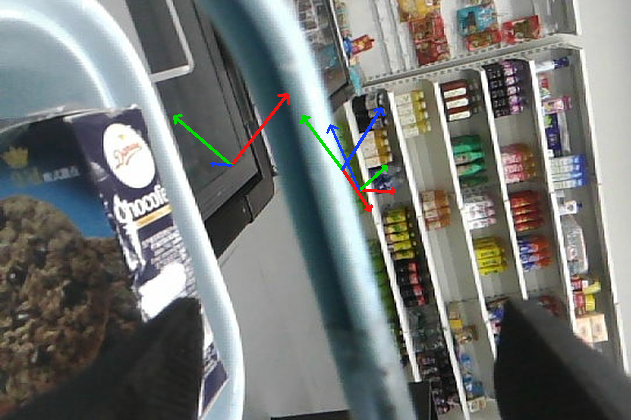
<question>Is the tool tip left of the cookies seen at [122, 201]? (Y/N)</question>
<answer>N</answer>
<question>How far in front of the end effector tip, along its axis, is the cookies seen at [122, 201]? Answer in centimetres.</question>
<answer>roughly 7.7 cm</answer>
